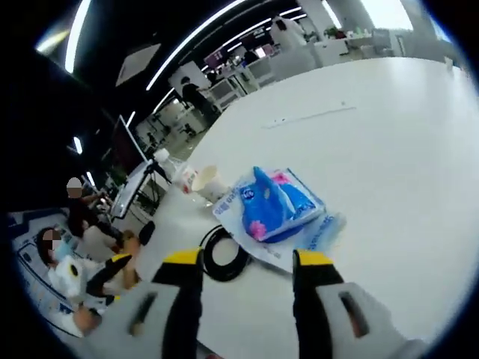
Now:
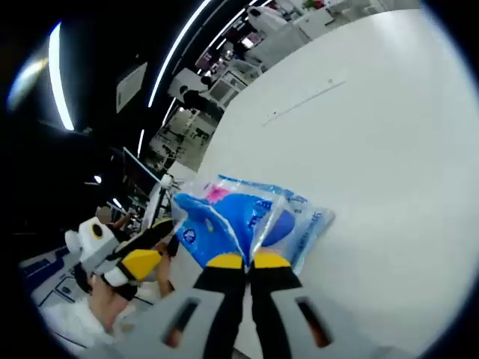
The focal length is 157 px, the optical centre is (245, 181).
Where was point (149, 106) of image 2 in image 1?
[147, 89]
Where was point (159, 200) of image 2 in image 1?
[141, 181]
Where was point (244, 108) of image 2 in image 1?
[248, 111]
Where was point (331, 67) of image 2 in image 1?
[345, 92]
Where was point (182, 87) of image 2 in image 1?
[185, 79]
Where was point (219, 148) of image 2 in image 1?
[215, 142]
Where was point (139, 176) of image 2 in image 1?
[127, 151]
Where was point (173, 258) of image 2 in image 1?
[143, 247]
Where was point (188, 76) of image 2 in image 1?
[193, 70]
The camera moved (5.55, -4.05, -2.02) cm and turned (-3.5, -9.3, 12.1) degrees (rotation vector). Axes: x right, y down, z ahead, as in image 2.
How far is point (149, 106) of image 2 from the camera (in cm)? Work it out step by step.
Match in image 1: (147, 89)
Lens distortion: too large to triangulate
Depth by eye: about 423.8 cm
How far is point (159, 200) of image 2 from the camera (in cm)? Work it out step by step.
Match in image 1: (141, 181)
Lens distortion: too large to triangulate
Depth by eye: about 58.9 cm
